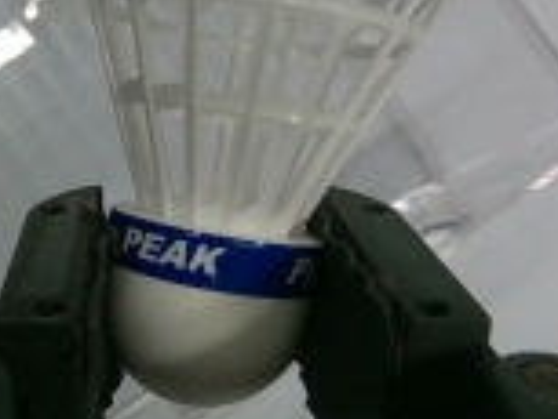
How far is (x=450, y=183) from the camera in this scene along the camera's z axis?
0.277m

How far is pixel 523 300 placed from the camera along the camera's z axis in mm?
277

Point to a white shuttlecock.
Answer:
(235, 67)

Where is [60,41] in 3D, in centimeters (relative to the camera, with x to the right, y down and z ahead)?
(-7.2, -5.5, 25.2)

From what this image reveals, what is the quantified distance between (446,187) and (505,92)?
0.129 feet

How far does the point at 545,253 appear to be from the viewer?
11.07 inches

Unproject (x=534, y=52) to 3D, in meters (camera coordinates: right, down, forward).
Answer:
(0.084, -0.053, 0.291)

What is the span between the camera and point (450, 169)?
277 millimetres

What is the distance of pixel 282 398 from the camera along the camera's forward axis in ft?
0.830

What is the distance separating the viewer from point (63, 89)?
250 millimetres

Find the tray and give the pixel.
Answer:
(494, 140)

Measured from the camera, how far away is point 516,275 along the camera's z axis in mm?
278

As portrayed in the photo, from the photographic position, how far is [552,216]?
0.931 feet
